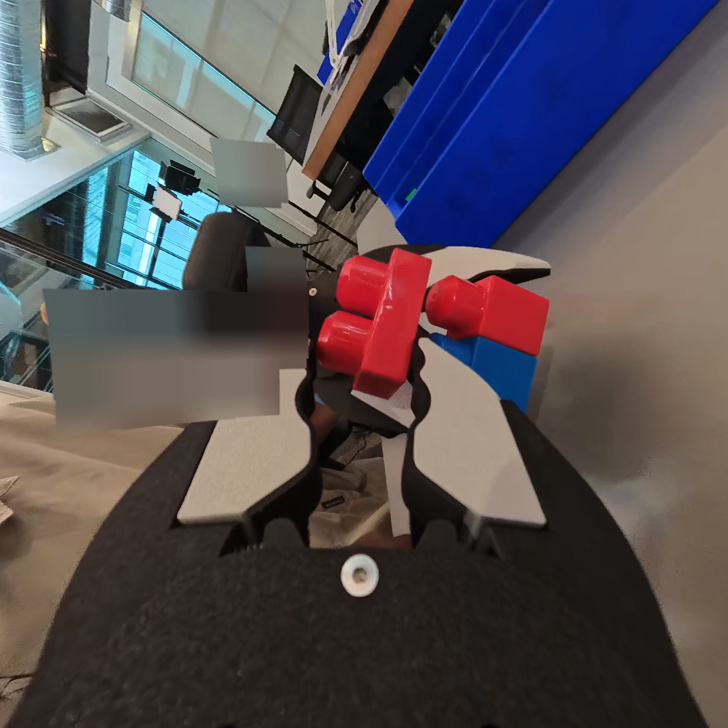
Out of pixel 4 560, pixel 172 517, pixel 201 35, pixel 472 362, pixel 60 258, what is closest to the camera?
pixel 172 517

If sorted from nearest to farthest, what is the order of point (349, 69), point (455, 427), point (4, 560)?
point (455, 427), point (4, 560), point (349, 69)

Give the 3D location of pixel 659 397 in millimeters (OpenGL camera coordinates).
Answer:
(153, -18, -158)

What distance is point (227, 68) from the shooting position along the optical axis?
12.398 feet

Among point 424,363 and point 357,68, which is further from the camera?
point 357,68

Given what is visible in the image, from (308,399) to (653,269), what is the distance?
217mm

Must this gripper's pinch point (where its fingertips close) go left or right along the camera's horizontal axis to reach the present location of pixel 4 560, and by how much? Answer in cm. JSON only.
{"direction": "left", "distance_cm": 28.8}

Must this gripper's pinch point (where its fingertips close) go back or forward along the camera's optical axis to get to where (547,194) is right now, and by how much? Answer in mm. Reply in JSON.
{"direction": "forward", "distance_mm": 126}

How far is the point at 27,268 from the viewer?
3090 millimetres

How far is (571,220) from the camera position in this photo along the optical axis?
0.240 meters

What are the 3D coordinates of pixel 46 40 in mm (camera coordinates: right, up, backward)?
(-3224, 3286, -3097)

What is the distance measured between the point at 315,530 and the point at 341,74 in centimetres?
84.1

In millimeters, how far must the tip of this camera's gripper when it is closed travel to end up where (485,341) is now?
60

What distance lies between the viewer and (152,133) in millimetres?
3853

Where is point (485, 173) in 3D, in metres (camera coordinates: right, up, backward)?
(0.100, 0.157, -0.252)

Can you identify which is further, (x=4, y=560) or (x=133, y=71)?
(x=133, y=71)

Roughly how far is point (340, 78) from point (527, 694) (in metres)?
0.868

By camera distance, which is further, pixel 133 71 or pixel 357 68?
pixel 133 71

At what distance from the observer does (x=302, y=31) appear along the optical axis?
3.602 meters

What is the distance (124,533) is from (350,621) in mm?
46

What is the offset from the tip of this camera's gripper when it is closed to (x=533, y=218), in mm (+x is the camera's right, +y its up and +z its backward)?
(152, 121, -130)

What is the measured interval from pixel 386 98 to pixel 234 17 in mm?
4657

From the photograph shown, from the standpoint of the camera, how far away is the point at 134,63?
3614mm

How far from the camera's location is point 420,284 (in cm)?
13.3

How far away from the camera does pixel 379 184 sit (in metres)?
0.426

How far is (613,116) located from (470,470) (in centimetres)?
33.0

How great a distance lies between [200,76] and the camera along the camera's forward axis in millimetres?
3822
